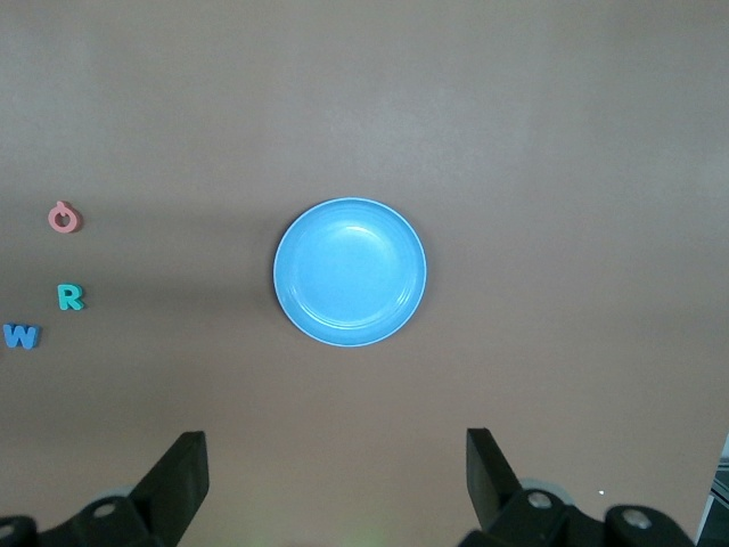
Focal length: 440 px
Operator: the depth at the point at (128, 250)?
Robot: 0.562 meters
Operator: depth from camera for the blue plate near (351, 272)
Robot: 0.589 meters
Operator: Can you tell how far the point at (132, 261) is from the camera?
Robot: 0.566 meters
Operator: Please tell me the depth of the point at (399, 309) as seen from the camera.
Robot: 0.598 meters
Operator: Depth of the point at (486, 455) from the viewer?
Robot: 0.127 meters
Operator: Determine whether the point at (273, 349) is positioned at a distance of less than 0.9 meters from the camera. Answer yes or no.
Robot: yes
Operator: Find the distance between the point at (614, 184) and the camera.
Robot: 0.594 meters
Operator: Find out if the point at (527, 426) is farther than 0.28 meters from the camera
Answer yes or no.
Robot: yes
